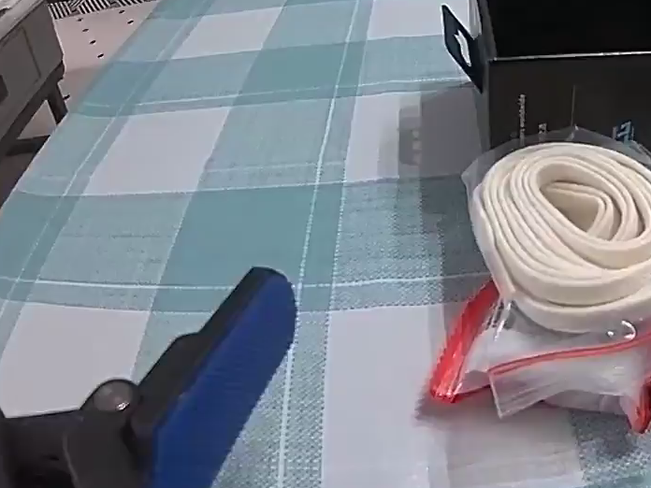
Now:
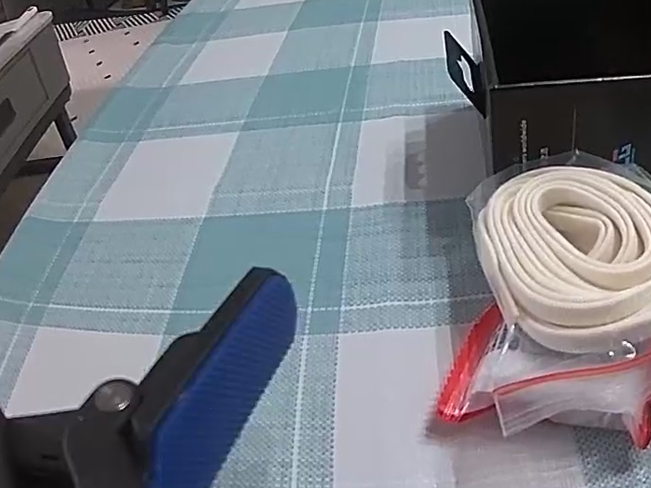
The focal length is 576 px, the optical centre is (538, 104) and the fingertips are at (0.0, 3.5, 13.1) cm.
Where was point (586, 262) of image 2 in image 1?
[585, 239]
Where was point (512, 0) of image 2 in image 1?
out of view
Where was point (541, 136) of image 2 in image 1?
[539, 112]
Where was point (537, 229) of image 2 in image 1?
[535, 205]
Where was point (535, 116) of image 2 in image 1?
[533, 92]
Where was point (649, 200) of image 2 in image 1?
[650, 178]
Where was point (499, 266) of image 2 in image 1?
[495, 243]
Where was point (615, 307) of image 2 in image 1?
[615, 285]
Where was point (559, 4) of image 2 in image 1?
out of view
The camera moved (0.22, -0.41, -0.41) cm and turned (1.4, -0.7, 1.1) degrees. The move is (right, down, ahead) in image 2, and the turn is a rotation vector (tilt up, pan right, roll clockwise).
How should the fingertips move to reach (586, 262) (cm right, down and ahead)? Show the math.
Match in image 1: (585, 239)
Lens distortion: small
With the camera's turn undone = (585, 239) rotated by (-1.4, 0.7, -1.1) degrees = (595, 253)
Disparity in x = 595 - 586 = 9 px, too small to triangulate
Depth ≈ 16.2 cm
Right of the camera ≈ 1.4 cm
Down from the camera ≈ 4.6 cm
Offset = (right, down, depth) - fingertips = (1.4, 4.6, 16.2) - (0.0, 3.5, 13.1) = (1.4, 1.1, 3.1) cm
Would the fingertips close on that exact spot? no
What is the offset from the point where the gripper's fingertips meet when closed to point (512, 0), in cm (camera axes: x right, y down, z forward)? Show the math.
Match in image 1: out of view, so can't triangulate
Depth ≈ 30.1 cm
Right of the camera = (x - centre x) · depth / focal length = (512 - 538) · 30.1 / 576 = -1.4 cm
Down from the camera = (y - centre y) · depth / focal length = (0 - 104) · 30.1 / 576 = -5.4 cm
Offset = (right, down, depth) - fingertips = (-1.4, -5.4, 30.1) - (0.0, 3.5, 13.1) = (-1.4, -8.9, 17.0) cm
Would the fingertips close on that exact spot? no
